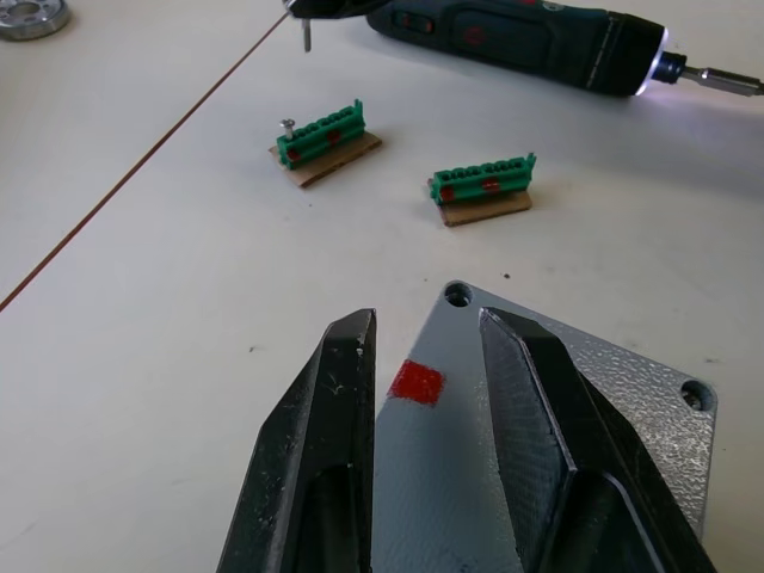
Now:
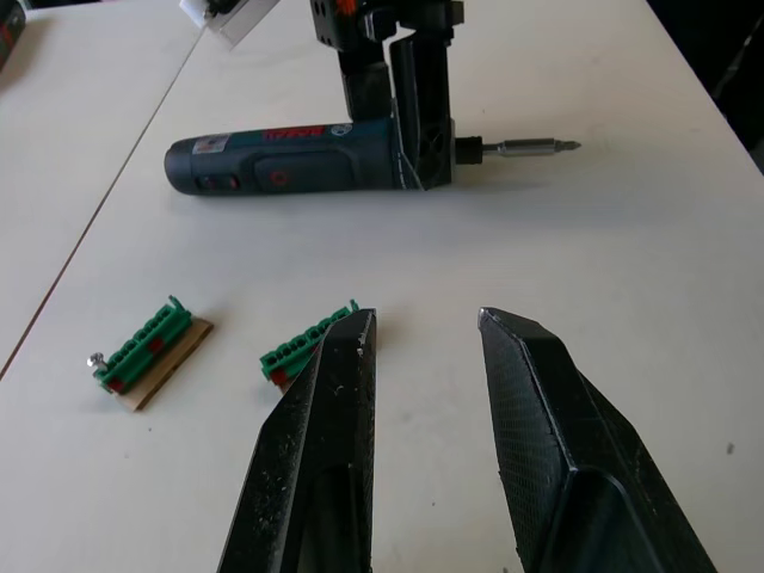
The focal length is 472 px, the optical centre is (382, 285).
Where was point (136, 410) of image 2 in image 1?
[301, 186]
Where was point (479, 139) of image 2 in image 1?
[683, 58]
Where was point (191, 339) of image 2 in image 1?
[360, 146]
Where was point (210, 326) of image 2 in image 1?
[379, 142]
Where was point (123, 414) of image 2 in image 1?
[289, 186]
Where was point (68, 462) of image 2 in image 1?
[234, 206]
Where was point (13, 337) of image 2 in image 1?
[195, 97]
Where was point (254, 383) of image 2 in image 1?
[414, 199]
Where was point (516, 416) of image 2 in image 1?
on the gripper
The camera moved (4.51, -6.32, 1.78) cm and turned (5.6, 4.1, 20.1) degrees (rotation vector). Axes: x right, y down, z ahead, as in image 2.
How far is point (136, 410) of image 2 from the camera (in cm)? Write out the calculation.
In image 1: (301, 186)
Lens distortion: small
With the camera's turn undone = (301, 186) rotated by (-5.6, -4.1, -20.1) degrees = (246, 271)
Parallax in y = 271 − 410 = -139 px
Pixels from centre = 271 − 285 = -14 px
Depth = (focal length × move down − pixels from centre × move ahead) ÷ parallax = (472 × (-6.32) − (-14) × 1.78) ÷ (-139) = (-2983.04 − (-24.92)) ÷ (-139) = -2958.12 ÷ (-139) = 21.3 cm
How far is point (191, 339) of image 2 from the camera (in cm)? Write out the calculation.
In image 1: (360, 146)
Lens distortion: small
With the camera's turn undone = (360, 146) rotated by (-5.6, -4.1, -20.1) degrees = (289, 214)
Parallax in y = 214 − 339 = -125 px
Pixels from centre = 214 − 285 = -71 px
Depth = (focal length × move down − pixels from centre × move ahead) ÷ parallax = (472 × (-6.32) − (-71) × 1.78) ÷ (-125) = (-2983.04 − (-126.38)) ÷ (-125) = -2856.66 ÷ (-125) = 22.9 cm
